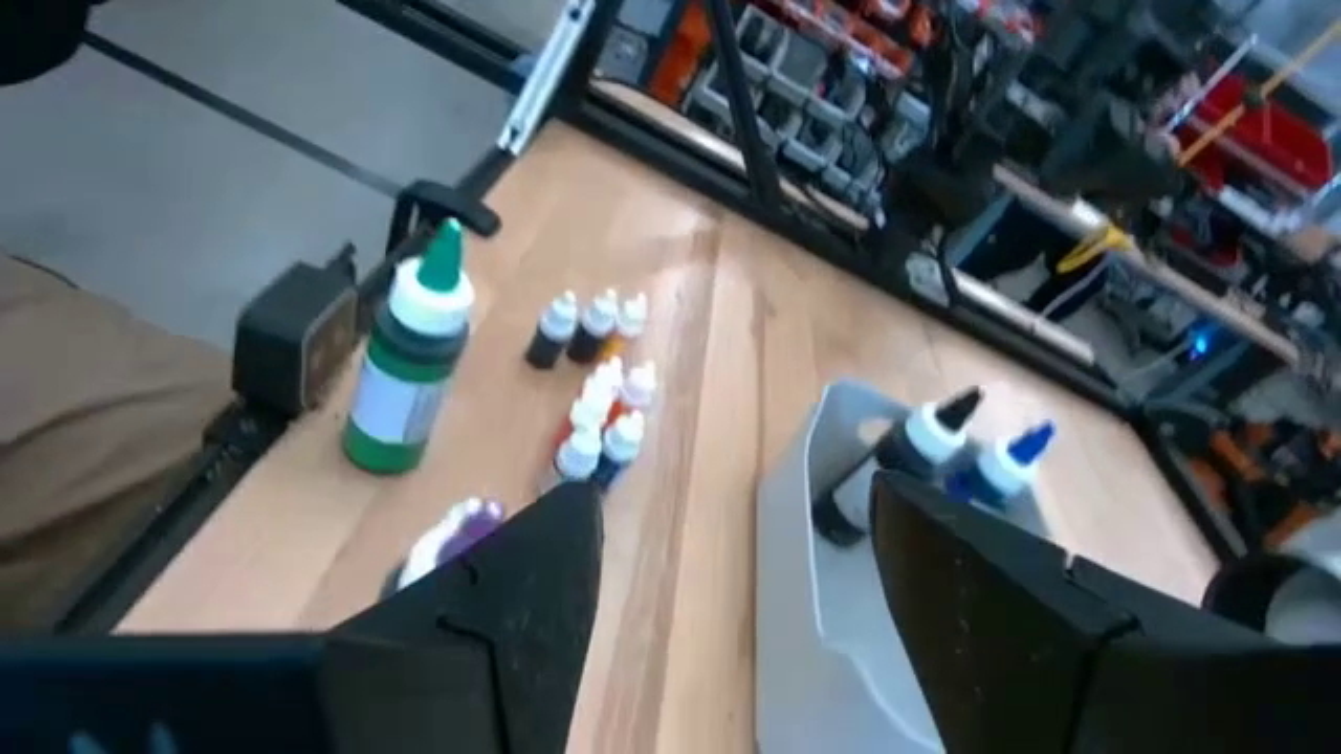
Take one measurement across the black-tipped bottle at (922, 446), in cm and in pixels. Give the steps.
Physical span ≈ 11.5 cm
Edge pixels: (826, 537), (980, 392)
Span in pixels = sqrt((980 - 826)^2 + (537 - 392)^2) = 212 px
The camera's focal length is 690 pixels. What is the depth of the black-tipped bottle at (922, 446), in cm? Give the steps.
Depth = focal length * physical span / span in pixels = 690 * 11.5 / 212 = 37.4 cm
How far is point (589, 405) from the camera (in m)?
0.324
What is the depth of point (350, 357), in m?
0.327
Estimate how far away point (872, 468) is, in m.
0.359
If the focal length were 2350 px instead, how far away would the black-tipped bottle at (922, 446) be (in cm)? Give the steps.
Depth = focal length * physical span / span in pixels = 2350 * 11.5 / 212 = 127.5 cm
